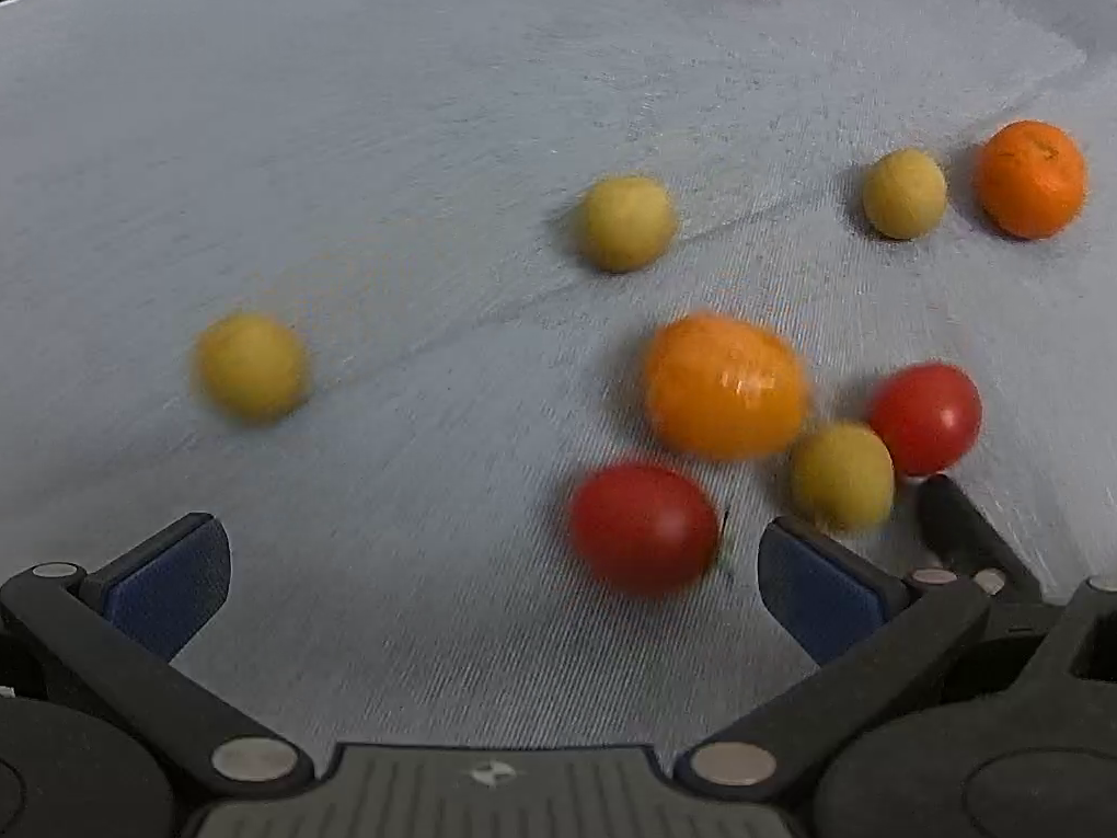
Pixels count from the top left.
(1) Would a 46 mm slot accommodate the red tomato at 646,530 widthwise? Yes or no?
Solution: yes
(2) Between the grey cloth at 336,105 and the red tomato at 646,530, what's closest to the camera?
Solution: Between the red tomato at 646,530 and the grey cloth at 336,105, the nearer to the camera turns out to be the red tomato.
